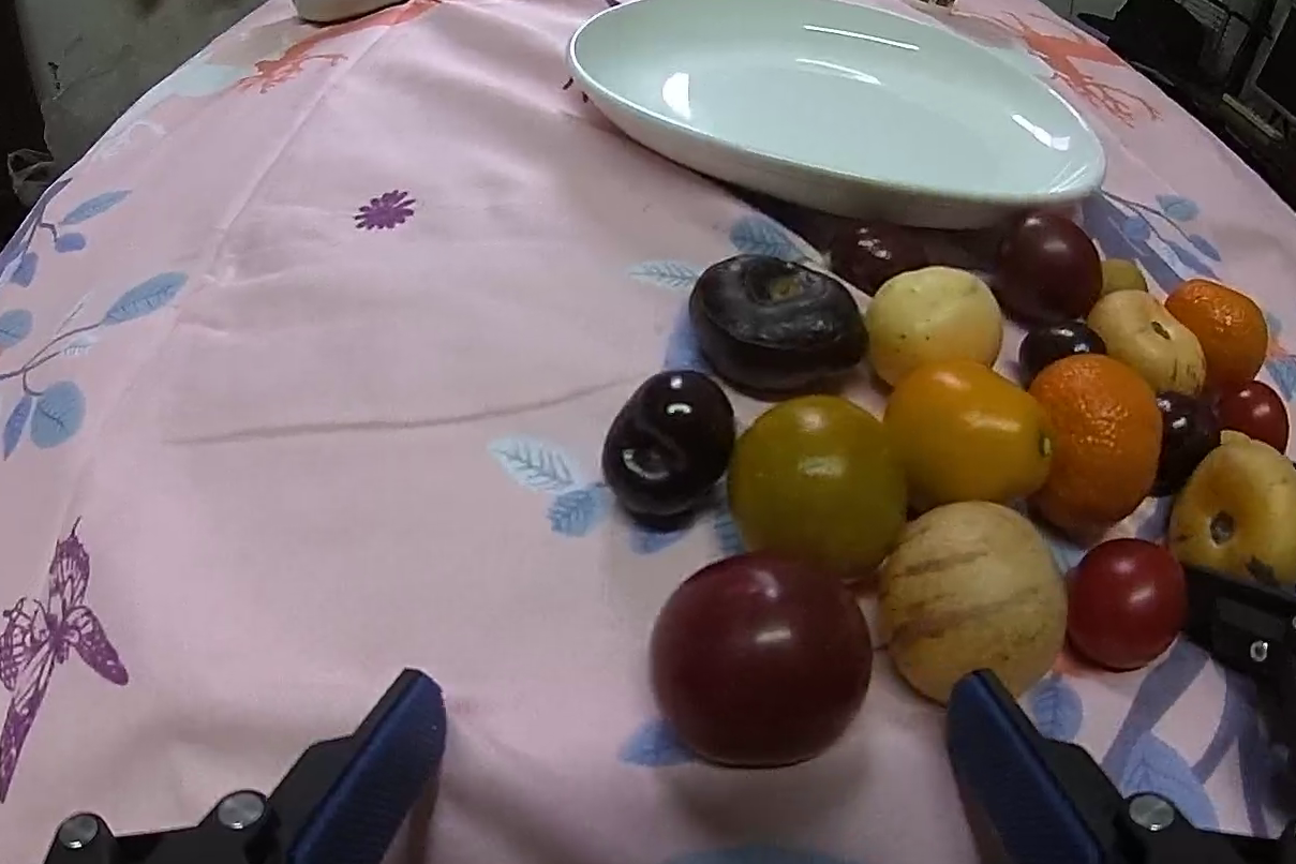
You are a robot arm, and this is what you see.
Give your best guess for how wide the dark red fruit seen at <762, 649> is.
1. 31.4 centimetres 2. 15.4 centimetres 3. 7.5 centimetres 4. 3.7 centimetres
4
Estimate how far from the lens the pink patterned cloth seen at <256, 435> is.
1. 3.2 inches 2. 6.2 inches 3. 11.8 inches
2
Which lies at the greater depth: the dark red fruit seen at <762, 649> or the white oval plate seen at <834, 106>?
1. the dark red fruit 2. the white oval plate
2
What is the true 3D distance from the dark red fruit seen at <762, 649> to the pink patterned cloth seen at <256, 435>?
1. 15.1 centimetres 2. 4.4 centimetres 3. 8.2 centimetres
1
